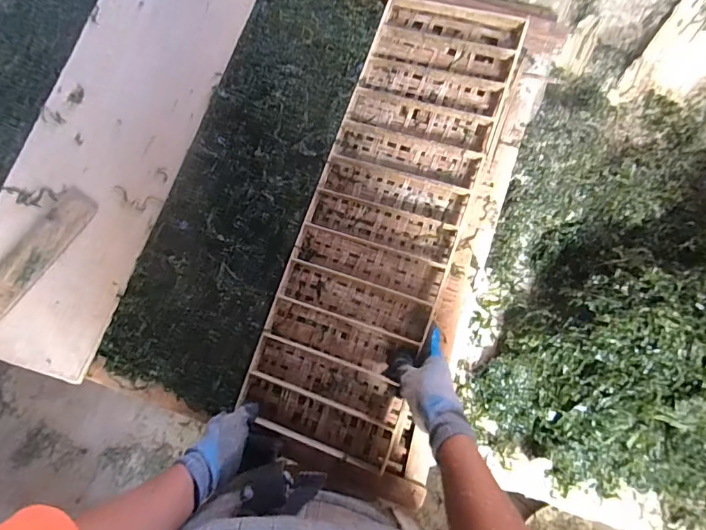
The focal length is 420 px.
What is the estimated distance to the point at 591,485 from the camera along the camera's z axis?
0.608 metres

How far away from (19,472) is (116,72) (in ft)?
3.939

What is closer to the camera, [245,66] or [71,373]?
[71,373]

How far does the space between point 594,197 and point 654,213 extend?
0.109 m

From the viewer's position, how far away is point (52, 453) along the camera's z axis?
1242 millimetres

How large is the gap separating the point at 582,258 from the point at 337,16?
577 millimetres

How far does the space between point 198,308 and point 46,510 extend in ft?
1.192

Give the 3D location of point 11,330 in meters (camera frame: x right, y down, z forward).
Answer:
(-0.500, 0.096, 0.626)

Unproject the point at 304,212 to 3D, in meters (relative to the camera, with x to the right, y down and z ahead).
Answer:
(-0.074, -0.082, 0.655)

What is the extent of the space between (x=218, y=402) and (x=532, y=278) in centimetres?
55.2

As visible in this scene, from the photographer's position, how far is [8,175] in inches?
26.62

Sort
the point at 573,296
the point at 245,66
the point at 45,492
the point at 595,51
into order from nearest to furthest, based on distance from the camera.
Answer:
the point at 573,296, the point at 245,66, the point at 595,51, the point at 45,492

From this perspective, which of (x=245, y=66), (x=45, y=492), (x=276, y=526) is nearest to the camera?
(x=276, y=526)

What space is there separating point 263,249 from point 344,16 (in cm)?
41.6

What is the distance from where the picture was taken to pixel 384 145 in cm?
67.8

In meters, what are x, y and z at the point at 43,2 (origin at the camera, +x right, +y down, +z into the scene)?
(-0.547, -0.465, 0.755)

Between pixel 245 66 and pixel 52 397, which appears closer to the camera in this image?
pixel 245 66

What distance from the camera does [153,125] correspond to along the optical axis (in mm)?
686

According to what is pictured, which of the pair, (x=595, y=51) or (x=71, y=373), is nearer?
(x=71, y=373)

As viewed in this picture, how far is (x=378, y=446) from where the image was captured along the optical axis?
62.0 centimetres

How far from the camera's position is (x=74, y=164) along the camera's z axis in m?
0.675

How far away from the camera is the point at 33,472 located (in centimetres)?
121.9

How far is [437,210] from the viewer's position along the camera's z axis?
647 millimetres
